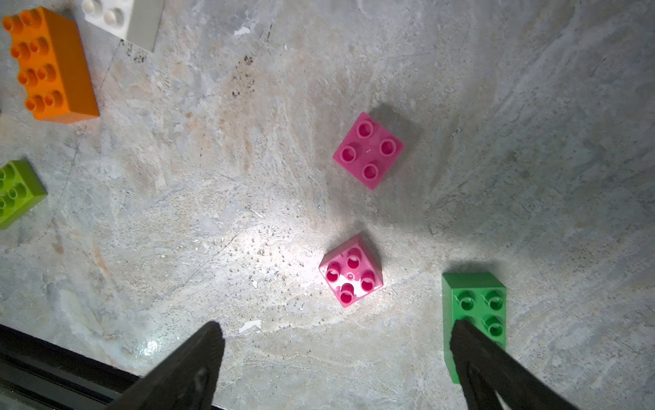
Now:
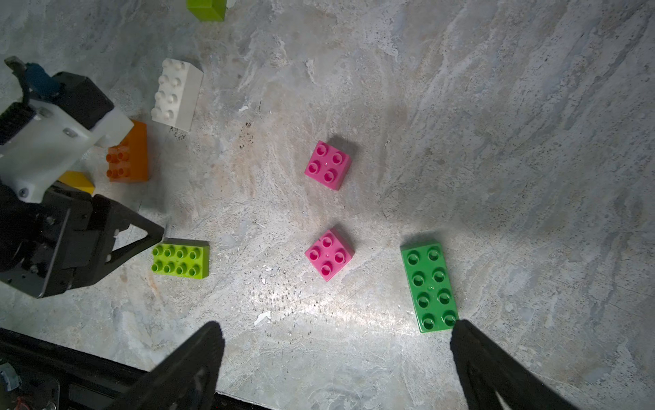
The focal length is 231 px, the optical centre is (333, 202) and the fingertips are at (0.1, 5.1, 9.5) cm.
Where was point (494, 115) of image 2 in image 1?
[618, 122]
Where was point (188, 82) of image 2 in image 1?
out of view
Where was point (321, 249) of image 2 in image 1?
[343, 267]
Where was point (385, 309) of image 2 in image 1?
[407, 340]
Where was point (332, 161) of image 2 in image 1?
[379, 150]
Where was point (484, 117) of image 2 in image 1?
[604, 122]
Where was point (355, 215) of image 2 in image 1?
[391, 224]
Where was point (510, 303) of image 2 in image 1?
[559, 358]
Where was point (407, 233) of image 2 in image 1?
[455, 258]
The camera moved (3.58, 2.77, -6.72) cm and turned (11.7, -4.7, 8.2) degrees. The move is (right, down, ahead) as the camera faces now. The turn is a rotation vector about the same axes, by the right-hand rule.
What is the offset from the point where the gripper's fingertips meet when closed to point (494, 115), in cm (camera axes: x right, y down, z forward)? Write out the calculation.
Same point in image 1: (618, 122)
Lens distortion: small
Without the rotation = (618, 122) rotated by (-11.7, 4.7, -8.2) degrees = (636, 124)
Shift in x = 636 - 494 = 142 px
Pixels from centre = 636 - 333 = 303 px
Depth = (focal length × move right - pixels from centre × move ahead) / shift = (231 × 3.58 - 303 × (-6.72)) / 142 = (826.98 - (-2036.16)) / 142 = 2863.14 / 142 = 20.2 cm
Right of the camera ≈ 14.1 cm
Down from the camera ≈ -7.1 cm
From the fingertips = (right, down, depth) - fingertips = (14.1, -7.1, 20.2) - (0.1, 5.1, 9.5) = (14.0, -12.2, 10.7) cm
Between the fingers? no
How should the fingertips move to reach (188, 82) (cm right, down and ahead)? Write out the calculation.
Same point in image 1: out of view, so can't triangulate
Depth by eye ≈ 24.1 cm
Right of the camera ≈ -15.2 cm
Down from the camera ≈ -11.7 cm
From the fingertips = (right, down, depth) - fingertips = (-15.2, -11.7, 24.1) - (0.1, 5.1, 9.5) = (-15.3, -16.8, 14.6) cm
Between the fingers? no
